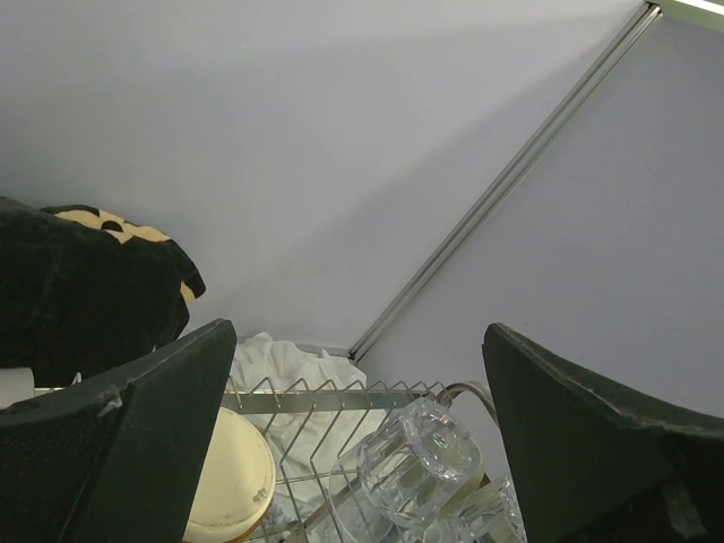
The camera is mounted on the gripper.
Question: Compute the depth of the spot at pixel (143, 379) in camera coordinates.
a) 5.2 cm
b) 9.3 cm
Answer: b)

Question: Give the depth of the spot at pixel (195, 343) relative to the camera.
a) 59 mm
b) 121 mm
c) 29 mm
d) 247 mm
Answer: b)

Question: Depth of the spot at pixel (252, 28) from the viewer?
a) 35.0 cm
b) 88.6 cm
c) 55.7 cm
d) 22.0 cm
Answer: c)

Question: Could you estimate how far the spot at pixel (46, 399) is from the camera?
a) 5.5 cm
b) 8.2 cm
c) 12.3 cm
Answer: b)

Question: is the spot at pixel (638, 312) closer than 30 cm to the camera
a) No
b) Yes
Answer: a)

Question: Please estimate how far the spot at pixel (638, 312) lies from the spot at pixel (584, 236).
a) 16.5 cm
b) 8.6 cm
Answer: a)

